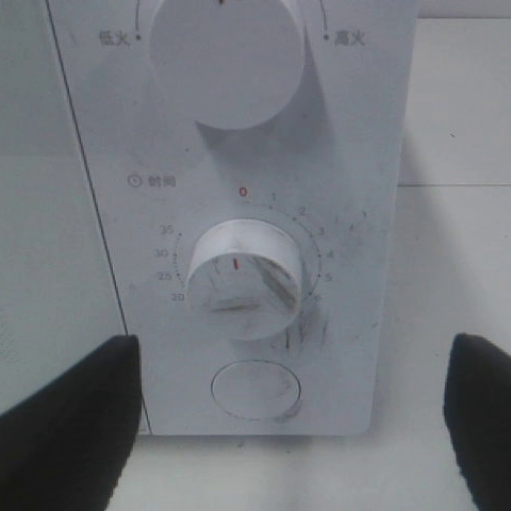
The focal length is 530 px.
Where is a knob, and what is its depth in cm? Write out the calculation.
Position in the image: (227, 58)
Edges: (153, 64), (303, 64)
Apparent size = 303 − 153 = 150 px
Real size ≈ 3.5 cm
Depth = focal length × real size ÷ apparent size = 530 × 3.5 ÷ 150 = 12.4 cm
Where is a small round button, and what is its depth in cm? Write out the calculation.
Position in the image: (250, 389)
Edges: (212, 389), (299, 389)
Apparent size = 299 − 212 = 87 px
Real size ≈ 3.5 cm
Depth = focal length × real size ÷ apparent size = 530 × 3.5 ÷ 87 = 21.3 cm
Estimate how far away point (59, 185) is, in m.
0.163
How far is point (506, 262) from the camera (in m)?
0.362
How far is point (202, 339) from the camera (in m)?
0.197
